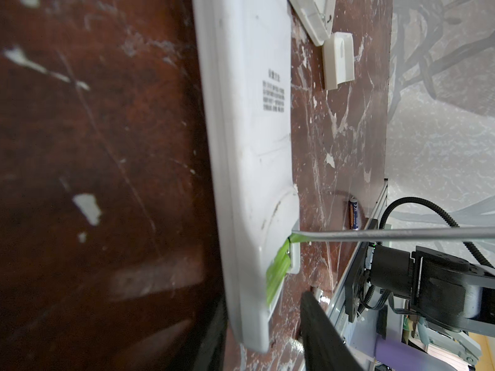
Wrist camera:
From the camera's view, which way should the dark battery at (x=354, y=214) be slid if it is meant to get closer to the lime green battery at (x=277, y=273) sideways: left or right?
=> Left
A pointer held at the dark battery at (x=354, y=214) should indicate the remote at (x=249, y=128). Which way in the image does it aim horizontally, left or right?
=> Left
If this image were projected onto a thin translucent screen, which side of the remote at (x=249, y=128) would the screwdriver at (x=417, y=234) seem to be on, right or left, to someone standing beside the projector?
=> Right
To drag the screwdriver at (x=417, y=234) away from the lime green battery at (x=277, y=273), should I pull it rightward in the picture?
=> Yes
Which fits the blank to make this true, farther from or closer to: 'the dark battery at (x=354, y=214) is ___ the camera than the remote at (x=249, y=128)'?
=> Farther from
